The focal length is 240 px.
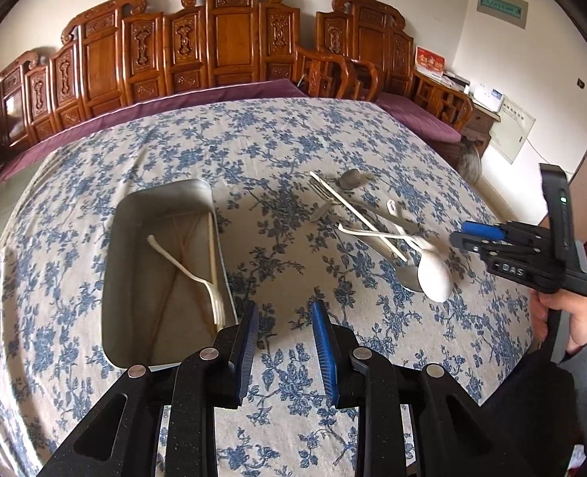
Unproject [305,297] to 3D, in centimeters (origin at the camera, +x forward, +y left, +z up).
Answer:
(25.0, -1.3, -6.2)

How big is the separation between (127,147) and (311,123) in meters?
0.42

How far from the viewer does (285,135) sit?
46.8 cm

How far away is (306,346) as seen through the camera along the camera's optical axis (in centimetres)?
21.6

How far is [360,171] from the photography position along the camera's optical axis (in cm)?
41.3

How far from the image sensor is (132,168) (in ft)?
1.18

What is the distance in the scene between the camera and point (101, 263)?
24.0cm

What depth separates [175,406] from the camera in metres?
0.05

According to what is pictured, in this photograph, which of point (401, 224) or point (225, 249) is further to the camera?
point (401, 224)

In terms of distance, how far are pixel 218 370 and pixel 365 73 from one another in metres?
1.10

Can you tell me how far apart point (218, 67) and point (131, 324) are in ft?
4.07

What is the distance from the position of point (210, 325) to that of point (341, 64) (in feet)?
2.92

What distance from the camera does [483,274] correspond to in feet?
0.97

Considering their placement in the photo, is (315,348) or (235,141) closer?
(315,348)

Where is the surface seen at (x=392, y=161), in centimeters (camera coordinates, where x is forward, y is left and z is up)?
(45.8, -20.6, 16.1)

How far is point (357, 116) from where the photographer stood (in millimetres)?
596

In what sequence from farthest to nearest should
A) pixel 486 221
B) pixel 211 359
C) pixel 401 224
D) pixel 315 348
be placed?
pixel 486 221
pixel 401 224
pixel 315 348
pixel 211 359

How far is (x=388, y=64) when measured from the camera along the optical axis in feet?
3.84

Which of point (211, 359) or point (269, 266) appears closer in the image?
point (211, 359)

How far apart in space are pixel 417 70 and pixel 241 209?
1681 millimetres

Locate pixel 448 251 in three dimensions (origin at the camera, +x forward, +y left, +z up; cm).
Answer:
(31.7, -23.7, -1.8)

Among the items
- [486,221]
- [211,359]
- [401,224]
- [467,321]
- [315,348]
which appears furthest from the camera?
[486,221]

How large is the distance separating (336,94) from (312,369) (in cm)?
88.6
